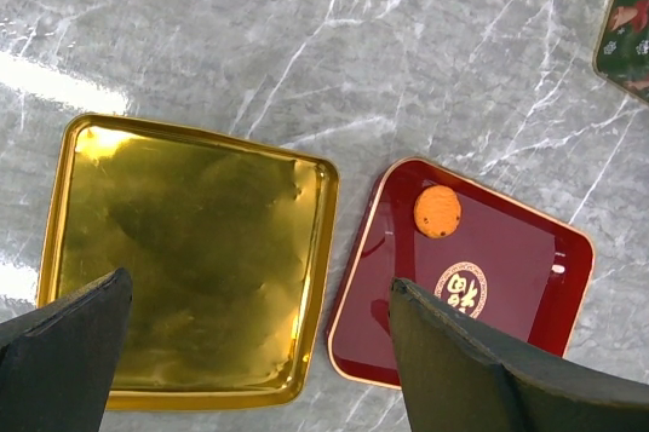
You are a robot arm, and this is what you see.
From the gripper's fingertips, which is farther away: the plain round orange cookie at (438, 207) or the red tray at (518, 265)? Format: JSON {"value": "red tray"}
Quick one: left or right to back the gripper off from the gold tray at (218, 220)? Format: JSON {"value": "right"}
